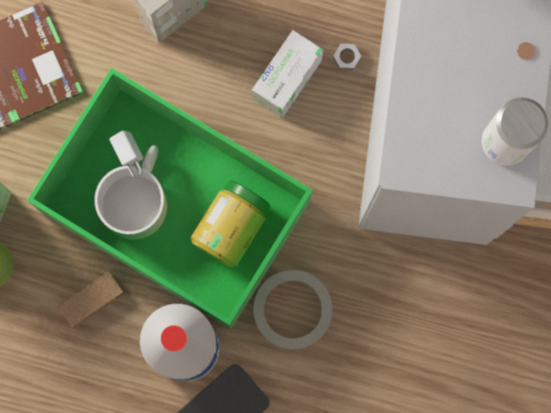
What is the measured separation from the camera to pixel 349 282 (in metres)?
2.366

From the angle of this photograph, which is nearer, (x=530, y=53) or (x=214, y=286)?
(x=530, y=53)

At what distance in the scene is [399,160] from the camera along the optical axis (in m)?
1.947

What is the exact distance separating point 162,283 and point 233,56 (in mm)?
347

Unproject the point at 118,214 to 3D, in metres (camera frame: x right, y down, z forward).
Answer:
(-0.208, 0.011, 2.369)

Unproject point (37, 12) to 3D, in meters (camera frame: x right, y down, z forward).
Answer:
(-0.318, -0.259, 2.392)

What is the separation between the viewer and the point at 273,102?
7.614ft

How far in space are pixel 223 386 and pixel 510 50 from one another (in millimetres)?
645

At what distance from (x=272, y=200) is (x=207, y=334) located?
315mm

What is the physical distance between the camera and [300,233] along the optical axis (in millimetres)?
2374

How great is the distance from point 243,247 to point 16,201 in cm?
31.4

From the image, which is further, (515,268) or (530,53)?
(515,268)

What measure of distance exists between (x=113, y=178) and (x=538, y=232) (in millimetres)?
567

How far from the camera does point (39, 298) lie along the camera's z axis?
2363 mm

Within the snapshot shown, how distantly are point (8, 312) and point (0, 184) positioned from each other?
0.606ft

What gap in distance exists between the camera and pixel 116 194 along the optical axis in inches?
93.37

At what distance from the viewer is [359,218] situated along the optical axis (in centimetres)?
237.5

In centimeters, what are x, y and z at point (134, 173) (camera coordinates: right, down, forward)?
(-18.5, -4.4, 235.2)

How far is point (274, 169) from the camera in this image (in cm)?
226.2

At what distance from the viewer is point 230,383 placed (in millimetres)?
2343
